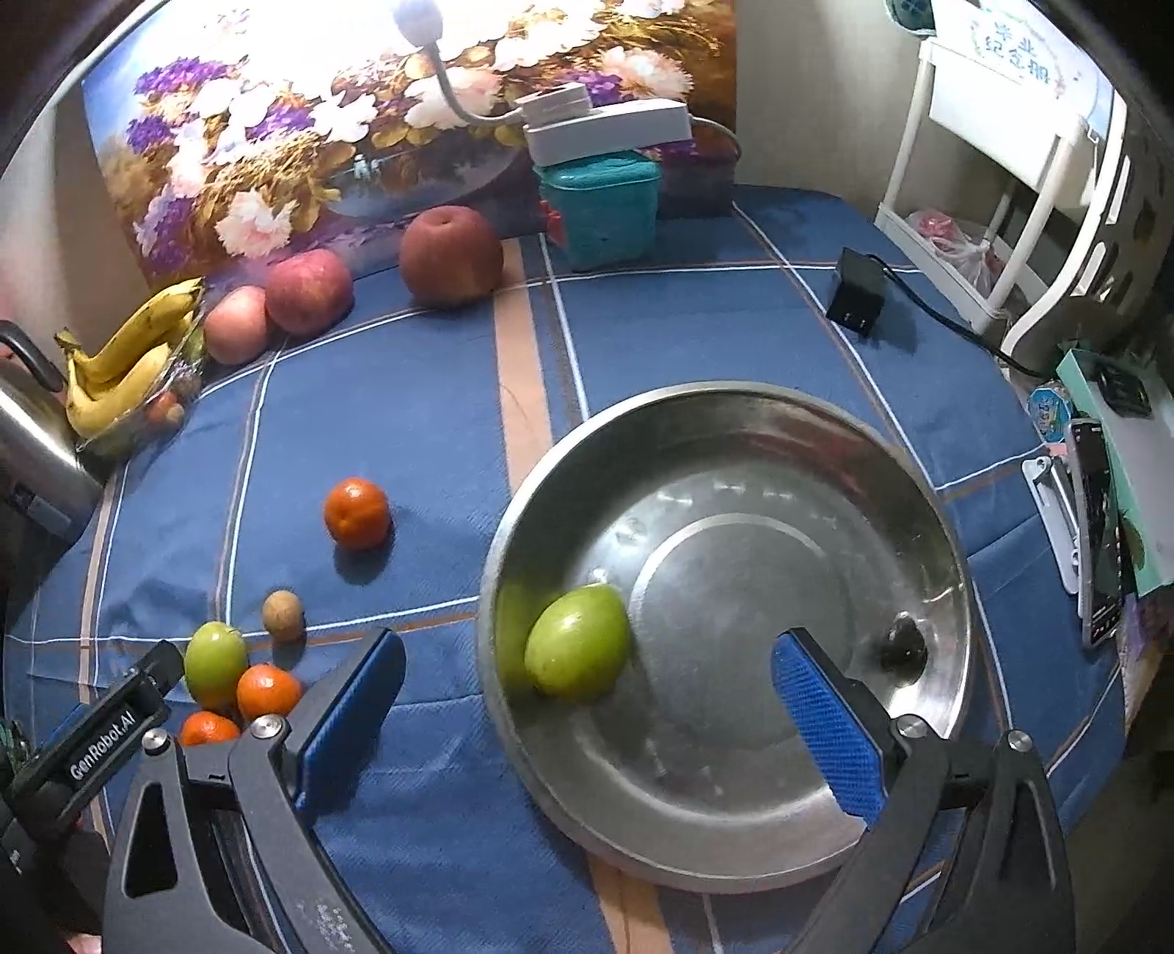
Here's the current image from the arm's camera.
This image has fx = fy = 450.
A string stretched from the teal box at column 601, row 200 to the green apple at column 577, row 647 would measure 28 cm.
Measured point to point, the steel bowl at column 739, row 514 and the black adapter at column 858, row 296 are 20 cm apart.
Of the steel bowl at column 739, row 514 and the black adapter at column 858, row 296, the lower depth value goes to the steel bowl.
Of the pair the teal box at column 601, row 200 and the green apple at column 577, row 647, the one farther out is the teal box.
